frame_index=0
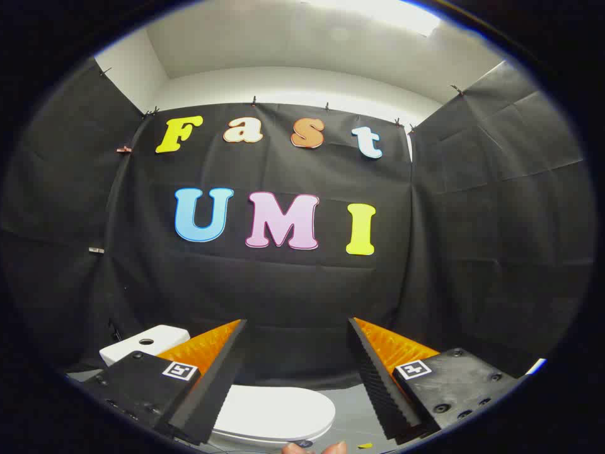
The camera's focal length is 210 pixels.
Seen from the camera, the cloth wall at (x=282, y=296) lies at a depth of 95.3 cm.
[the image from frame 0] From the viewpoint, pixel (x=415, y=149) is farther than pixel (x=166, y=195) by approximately 17.6 cm.
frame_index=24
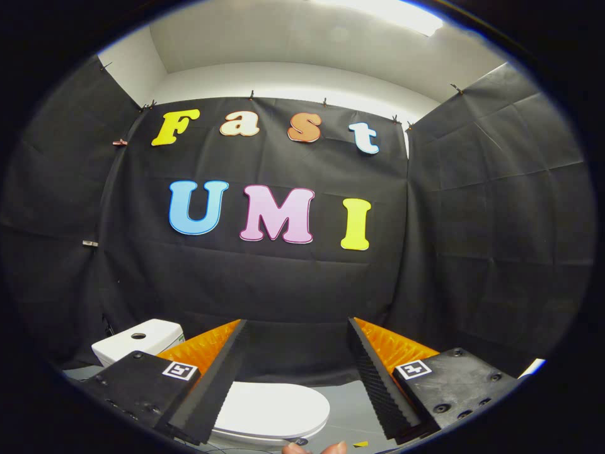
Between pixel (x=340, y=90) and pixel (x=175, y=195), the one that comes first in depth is pixel (x=175, y=195).
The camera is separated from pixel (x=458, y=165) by 79.3 cm.
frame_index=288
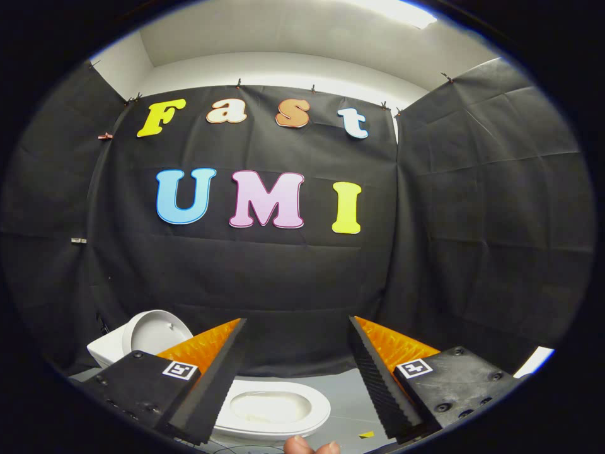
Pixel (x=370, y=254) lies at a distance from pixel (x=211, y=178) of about 96.4 cm.
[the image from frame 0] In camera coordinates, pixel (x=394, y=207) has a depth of 112.7 cm.
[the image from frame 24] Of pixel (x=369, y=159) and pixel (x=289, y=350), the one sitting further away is pixel (x=369, y=159).
